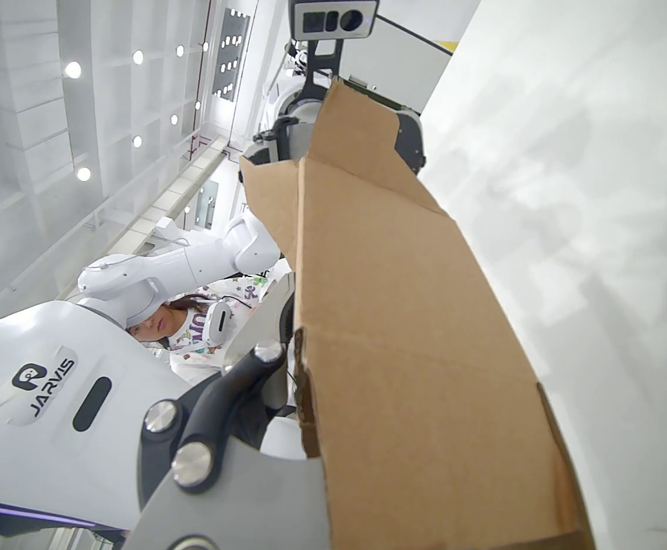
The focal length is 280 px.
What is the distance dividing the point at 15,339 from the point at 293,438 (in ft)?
1.46

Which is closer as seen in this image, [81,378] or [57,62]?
[81,378]

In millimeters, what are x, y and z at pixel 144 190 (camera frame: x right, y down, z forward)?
(-3809, -1721, 5273)

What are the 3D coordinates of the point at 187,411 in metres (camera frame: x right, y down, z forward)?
(-0.037, 0.034, 0.068)

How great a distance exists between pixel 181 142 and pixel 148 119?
1.07 metres

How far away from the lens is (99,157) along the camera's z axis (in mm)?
4119

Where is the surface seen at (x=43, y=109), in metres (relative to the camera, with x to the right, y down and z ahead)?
(-4.015, -2.293, 3.258)

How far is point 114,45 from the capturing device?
3658mm

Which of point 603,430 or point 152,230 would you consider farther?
point 152,230

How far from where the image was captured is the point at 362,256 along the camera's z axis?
8.0 centimetres

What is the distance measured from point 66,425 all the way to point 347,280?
421 millimetres

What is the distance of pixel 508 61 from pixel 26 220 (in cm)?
553.0

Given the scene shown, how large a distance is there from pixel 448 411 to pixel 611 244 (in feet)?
0.76

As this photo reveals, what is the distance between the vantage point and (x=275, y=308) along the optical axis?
0.329 feet

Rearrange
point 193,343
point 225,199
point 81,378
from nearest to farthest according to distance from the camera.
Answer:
1. point 81,378
2. point 193,343
3. point 225,199

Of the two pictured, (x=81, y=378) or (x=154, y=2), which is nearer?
(x=81, y=378)

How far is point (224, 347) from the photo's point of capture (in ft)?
3.11

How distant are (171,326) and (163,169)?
611.8cm

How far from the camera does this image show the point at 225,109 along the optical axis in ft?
19.55

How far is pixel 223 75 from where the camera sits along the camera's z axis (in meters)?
5.66

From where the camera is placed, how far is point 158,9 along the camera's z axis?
4.08 metres

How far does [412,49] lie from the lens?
1196 mm

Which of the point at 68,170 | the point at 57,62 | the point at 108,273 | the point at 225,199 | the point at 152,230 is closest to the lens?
the point at 108,273
